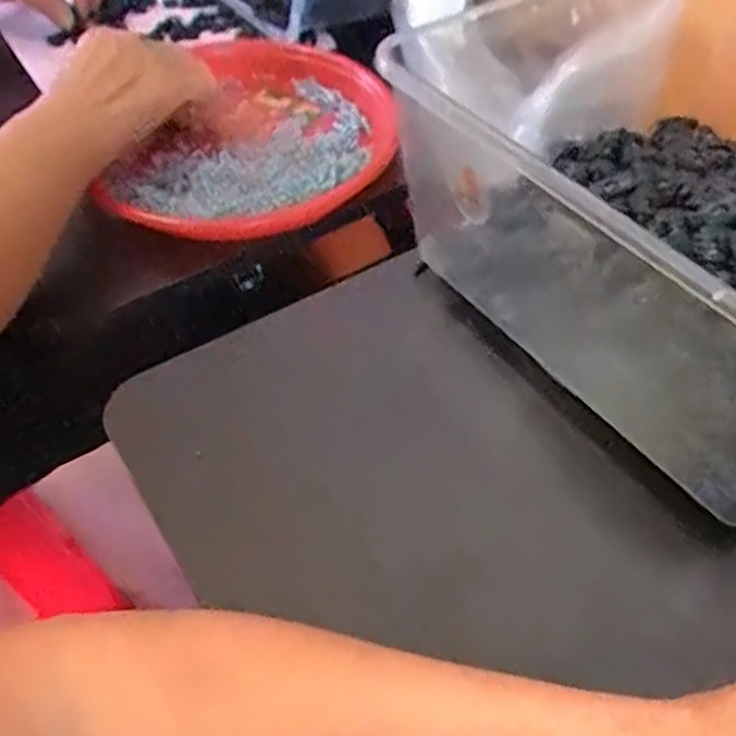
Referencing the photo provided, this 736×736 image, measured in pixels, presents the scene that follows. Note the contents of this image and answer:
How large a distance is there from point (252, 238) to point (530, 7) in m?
0.317

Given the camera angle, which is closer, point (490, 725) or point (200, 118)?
point (490, 725)

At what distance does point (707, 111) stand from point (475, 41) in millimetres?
190

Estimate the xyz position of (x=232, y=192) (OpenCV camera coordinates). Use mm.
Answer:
(-100, -129, 566)

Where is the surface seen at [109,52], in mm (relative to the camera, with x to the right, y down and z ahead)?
(-194, -237, 578)

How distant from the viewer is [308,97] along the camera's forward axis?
0.655m

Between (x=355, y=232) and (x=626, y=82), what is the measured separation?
0.230m

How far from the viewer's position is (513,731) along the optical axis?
25.9cm

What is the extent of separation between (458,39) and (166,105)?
0.782 ft

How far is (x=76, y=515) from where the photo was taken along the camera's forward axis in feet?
4.151

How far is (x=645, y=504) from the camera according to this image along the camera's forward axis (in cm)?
40.1

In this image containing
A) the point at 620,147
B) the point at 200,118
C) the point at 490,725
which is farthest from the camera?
the point at 200,118

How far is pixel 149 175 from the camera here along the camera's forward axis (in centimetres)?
56.9

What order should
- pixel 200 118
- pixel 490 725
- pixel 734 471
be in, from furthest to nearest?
1. pixel 200 118
2. pixel 734 471
3. pixel 490 725

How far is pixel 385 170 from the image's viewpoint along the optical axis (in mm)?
552

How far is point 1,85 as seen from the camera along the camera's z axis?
452mm

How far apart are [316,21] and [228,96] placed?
138 millimetres

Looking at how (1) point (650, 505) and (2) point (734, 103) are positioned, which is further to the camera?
(2) point (734, 103)

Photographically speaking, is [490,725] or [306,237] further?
[306,237]

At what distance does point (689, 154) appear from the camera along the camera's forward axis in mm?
521

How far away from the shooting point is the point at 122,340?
0.564 metres

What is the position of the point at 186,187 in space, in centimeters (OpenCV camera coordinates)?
(-13.4, -13.4, 57.0)

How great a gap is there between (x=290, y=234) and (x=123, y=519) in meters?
0.896
